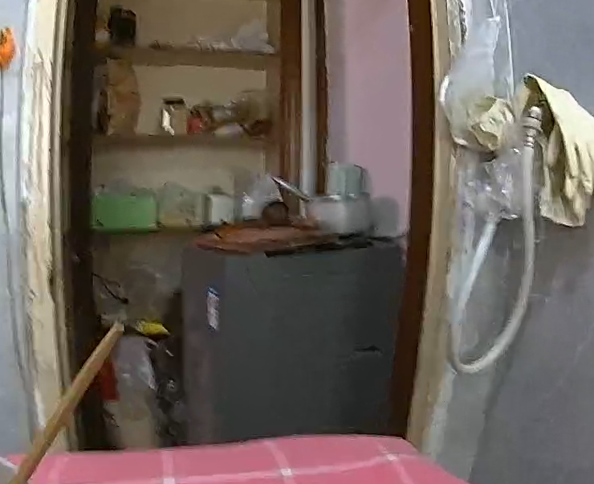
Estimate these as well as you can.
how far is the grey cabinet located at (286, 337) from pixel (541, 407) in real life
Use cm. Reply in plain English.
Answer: The direct distance between pixel (541, 407) and the grey cabinet located at (286, 337) works out to 64.3 centimeters.
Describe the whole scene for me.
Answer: The view looks through a doorway into a cluttered storage area, where shelves hold jars, bags and a green container beside a dark grey unit with a metal pot on top. On the right wall outside the doorway hang a pale hose, plastic bags and cream-coloured gloves. A pink surface with white lines runs along the bottom, and a wooden stick pokes up at the lower left.
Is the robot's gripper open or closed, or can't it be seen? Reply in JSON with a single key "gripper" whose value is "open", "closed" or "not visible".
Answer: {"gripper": "not visible"}
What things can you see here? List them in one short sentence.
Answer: I can see shelves with jars and containers, a dark grey appliance or cabinet with a pot on top, a pale hose, cream-coloured gloves, plastic bags, a wooden stick and a pink checked surface.
